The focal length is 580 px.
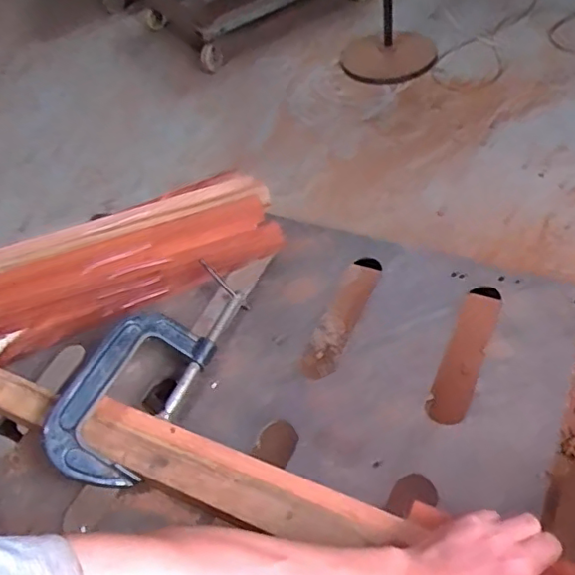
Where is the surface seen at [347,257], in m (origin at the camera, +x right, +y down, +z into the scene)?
(0.078, -0.039, 0.748)

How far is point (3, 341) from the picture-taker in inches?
27.47

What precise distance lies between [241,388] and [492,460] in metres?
0.270

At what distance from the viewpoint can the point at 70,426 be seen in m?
0.568

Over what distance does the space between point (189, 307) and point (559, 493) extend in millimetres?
459

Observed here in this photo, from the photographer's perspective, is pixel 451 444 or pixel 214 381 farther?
pixel 214 381

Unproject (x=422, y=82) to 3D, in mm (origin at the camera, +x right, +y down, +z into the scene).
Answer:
(546, -833, 2353)

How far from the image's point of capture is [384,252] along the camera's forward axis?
74.7cm

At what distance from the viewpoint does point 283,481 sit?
0.536 meters

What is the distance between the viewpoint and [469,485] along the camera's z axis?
54.1 centimetres

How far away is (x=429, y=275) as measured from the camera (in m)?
0.717

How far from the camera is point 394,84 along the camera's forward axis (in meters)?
2.334

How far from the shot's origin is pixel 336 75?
2.268 m

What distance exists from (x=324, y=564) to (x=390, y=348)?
0.962ft

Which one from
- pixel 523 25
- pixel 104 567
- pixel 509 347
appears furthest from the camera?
pixel 523 25

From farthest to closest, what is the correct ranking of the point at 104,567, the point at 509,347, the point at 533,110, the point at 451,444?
the point at 533,110 > the point at 509,347 > the point at 451,444 > the point at 104,567

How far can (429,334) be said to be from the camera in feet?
2.159

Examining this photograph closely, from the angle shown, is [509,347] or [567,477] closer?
[567,477]

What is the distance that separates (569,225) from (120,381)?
1.520m

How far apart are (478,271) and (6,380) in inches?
22.10

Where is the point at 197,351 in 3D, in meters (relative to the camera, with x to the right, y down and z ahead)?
(-0.102, 0.072, 0.655)

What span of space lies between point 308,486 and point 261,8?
257.2 centimetres
